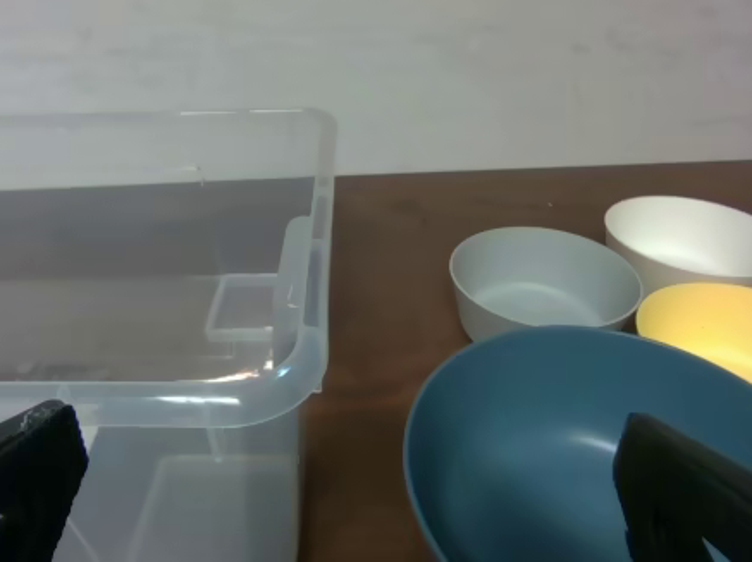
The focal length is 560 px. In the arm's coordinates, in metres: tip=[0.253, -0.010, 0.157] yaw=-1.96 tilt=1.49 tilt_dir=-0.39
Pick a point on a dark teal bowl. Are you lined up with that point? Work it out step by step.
Dark teal bowl: at (527, 401)
Going straight down, the gripper lands: below the image
Offset right in the image ~ 0.085 m
Offset up in the image ~ 0.147 m
Image right, in the arm's axes = (cos(yaw), sin(yaw)) = (cos(-1.96), sin(-1.96)) = (-0.379, -0.925)
Image up, in the arm's axes = (-sin(yaw), cos(yaw)) = (0.925, -0.379)
Move = offset right * image right + offset up * image up = 0.085 * (-0.379, -0.925) + 0.147 * (0.925, -0.379) = (0.104, -0.134) m
New position = tip + move = (0.253, -0.010) + (0.104, -0.134) = (0.357, -0.144) m
Distance to move = sqrt(0.104**2 + (-0.134)**2) = 0.170 m
Lined up (within 0.02 m)? 0.170 >= 0.02, so no
